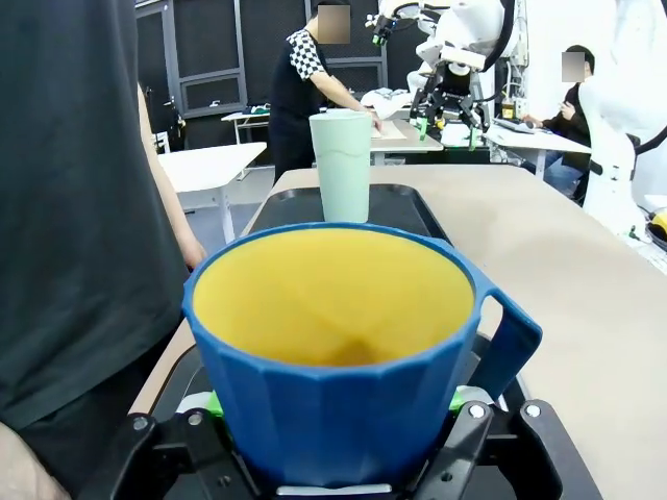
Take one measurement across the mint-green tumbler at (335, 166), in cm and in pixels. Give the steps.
True size ≈ 7.2 cm
Edge pixels: (317, 166), (369, 166)
Size in pixels = 369 - 317 = 52 px
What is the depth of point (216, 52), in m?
4.285
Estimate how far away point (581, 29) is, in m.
2.854
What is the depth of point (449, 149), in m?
1.710
